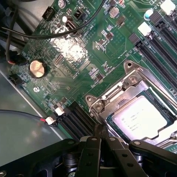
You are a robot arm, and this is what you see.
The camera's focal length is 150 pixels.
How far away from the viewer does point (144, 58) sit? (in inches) About 5in from the camera.
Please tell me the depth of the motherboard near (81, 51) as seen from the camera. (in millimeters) Maybe 151mm.
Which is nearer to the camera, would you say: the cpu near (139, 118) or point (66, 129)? The cpu near (139, 118) is closer.
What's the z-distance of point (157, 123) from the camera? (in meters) 0.14m, roughly.
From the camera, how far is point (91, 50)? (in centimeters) It's roughly 15cm from the lens.
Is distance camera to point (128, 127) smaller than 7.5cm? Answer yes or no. no
